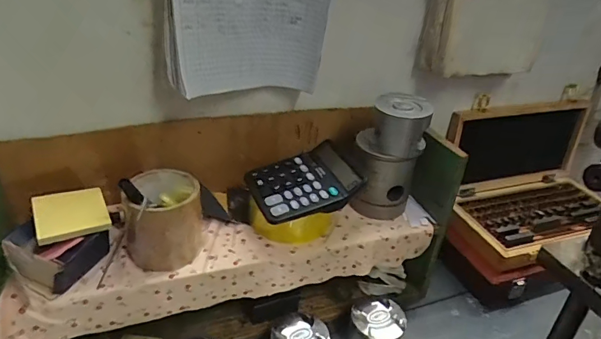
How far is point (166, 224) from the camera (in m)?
0.472
